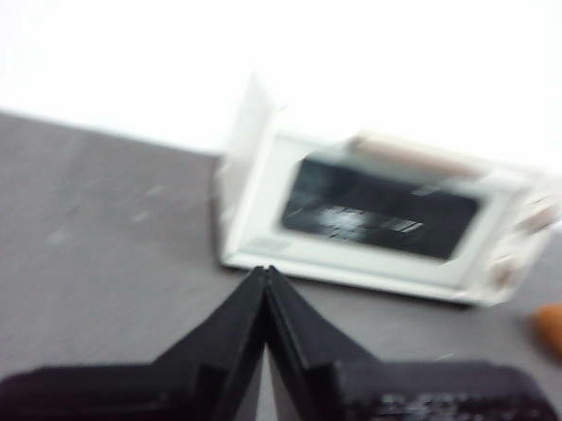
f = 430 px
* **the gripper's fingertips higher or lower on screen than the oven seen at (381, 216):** lower
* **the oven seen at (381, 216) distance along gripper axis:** 12.4 in
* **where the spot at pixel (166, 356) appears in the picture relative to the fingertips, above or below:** below
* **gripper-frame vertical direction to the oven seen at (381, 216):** down
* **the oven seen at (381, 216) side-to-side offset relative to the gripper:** right: 4.8 in
